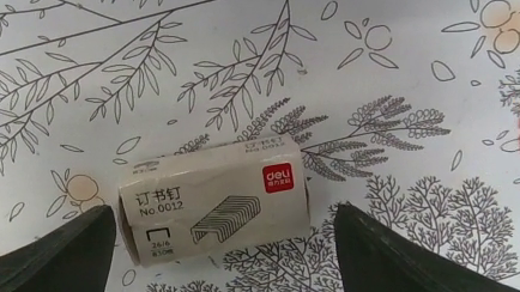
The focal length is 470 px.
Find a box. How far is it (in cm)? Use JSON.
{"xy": [236, 195], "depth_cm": 13.9}
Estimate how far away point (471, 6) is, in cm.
14.2
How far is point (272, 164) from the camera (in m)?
0.137
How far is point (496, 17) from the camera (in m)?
0.143
